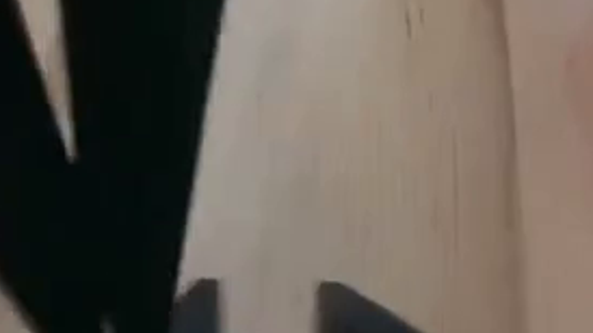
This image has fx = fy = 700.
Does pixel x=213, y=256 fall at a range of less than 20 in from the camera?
yes
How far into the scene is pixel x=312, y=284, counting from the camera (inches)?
about 6.8 in
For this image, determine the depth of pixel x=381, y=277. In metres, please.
about 0.176 m
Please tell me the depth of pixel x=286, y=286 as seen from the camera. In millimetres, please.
about 171 mm
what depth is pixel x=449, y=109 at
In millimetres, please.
about 212 mm
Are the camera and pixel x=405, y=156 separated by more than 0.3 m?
no
